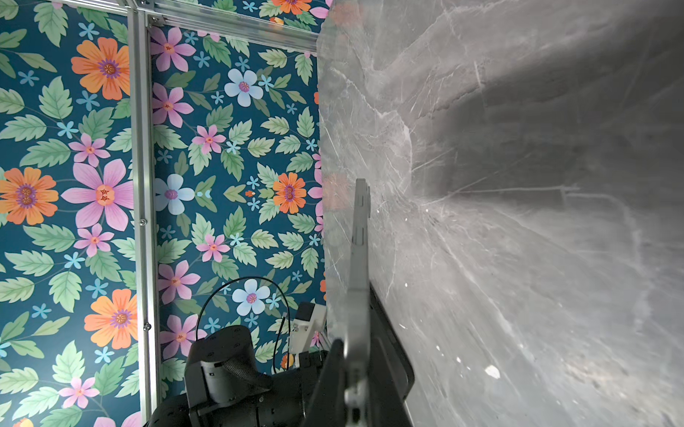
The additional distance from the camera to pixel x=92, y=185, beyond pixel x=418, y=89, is 30 cm.
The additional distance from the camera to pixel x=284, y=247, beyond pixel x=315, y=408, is 63 cm.
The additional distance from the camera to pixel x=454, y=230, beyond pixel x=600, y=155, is 10 cm.
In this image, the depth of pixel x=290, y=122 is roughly 69 cm.
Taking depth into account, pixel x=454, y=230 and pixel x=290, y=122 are 58 cm apart.
